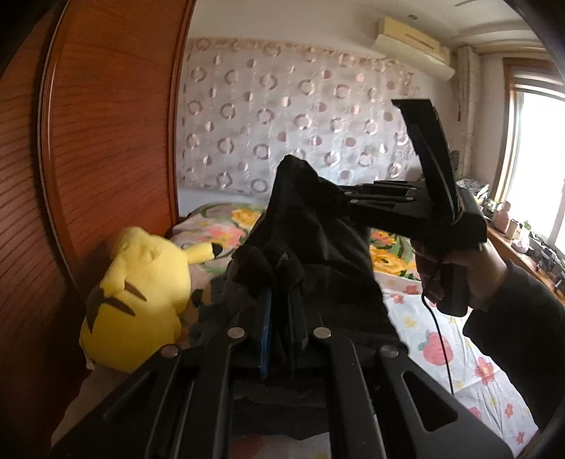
pixel of the yellow plush toy:
141,300
camera depth of the surface at 164,322 (inches):
14.8
depth at the surface at 227,99 (inches):
60.6
